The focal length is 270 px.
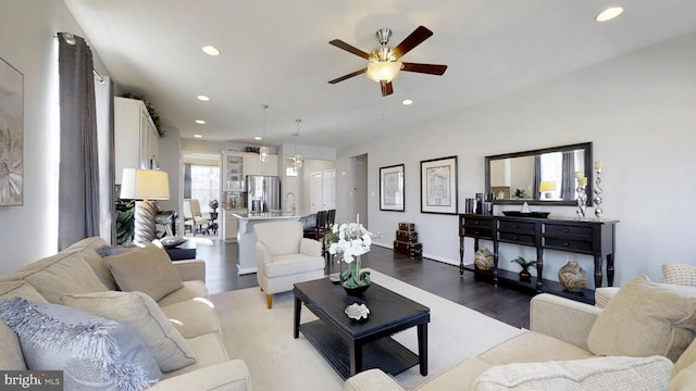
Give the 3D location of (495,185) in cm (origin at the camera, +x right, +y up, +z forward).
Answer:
(225, 16, 416)

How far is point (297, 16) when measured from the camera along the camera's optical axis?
7.34ft

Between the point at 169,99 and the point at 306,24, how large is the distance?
3.07 metres

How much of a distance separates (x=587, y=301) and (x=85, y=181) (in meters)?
4.80

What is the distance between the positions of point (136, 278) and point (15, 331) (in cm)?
111

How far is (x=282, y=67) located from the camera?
313 cm

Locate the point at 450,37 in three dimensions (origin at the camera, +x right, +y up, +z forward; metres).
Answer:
(0.95, 1.47, 2.53)

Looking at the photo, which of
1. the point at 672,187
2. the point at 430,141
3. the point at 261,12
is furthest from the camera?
the point at 430,141

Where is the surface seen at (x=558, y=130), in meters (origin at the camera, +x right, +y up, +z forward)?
(2.68, 0.82, 3.47)

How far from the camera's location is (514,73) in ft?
10.8

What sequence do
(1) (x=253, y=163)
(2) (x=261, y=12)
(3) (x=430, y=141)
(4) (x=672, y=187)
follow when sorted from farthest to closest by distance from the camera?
(1) (x=253, y=163) → (3) (x=430, y=141) → (4) (x=672, y=187) → (2) (x=261, y=12)

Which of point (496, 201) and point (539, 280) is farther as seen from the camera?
point (496, 201)

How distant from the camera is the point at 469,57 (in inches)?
114

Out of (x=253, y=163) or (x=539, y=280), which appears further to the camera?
(x=253, y=163)

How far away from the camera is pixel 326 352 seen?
6.45 ft

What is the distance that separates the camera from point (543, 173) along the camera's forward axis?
11.8 ft

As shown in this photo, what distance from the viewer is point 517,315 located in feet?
9.05

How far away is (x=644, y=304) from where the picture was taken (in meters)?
1.11

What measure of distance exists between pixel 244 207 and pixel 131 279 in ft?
20.3

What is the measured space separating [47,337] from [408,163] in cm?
554

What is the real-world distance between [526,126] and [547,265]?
1.90m

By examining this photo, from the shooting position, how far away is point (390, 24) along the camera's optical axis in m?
2.33

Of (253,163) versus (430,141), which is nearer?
(430,141)
